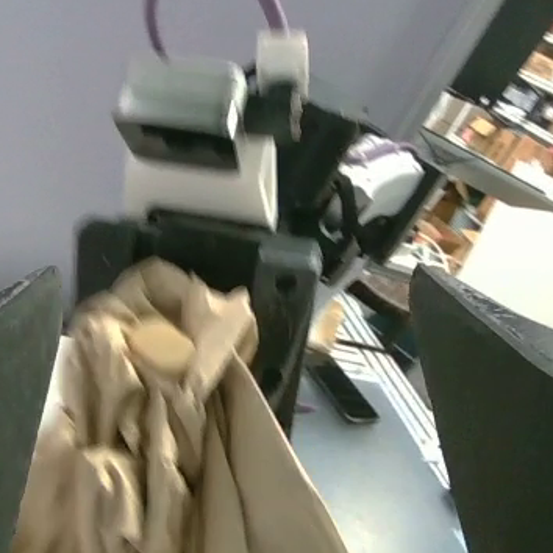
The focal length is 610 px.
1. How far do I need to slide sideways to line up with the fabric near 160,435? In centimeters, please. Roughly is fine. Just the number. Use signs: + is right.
-2
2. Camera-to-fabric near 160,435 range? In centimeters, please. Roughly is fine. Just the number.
15
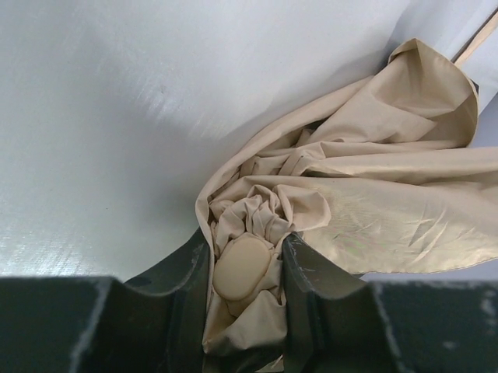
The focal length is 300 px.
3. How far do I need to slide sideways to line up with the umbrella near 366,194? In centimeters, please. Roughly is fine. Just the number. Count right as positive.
6
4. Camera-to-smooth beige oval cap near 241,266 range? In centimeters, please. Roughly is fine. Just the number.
12
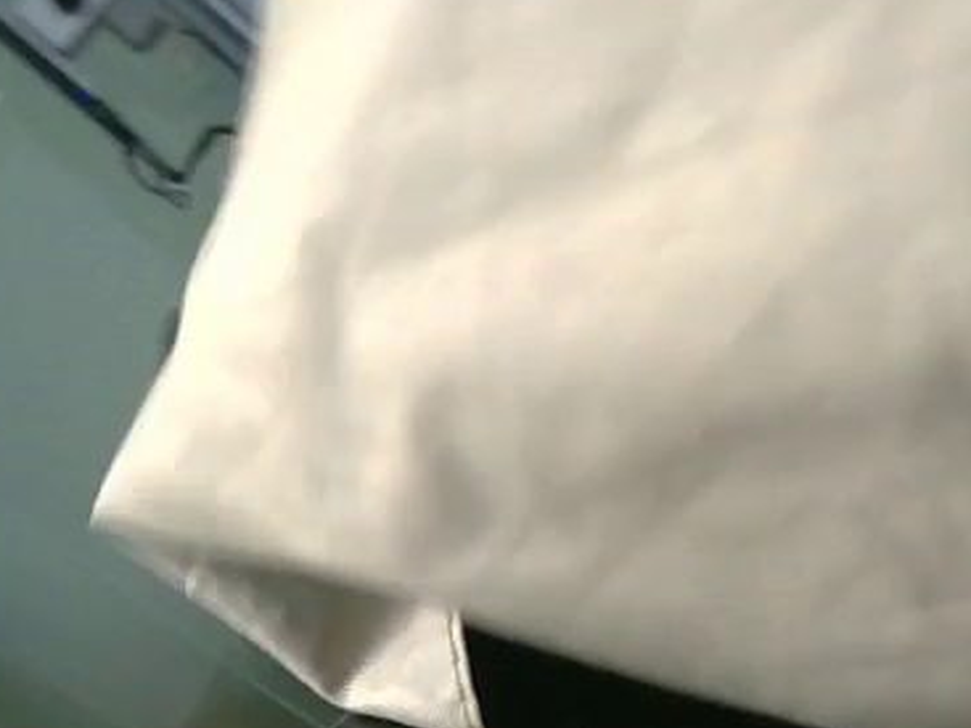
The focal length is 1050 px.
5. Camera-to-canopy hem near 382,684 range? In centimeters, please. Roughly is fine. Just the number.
10
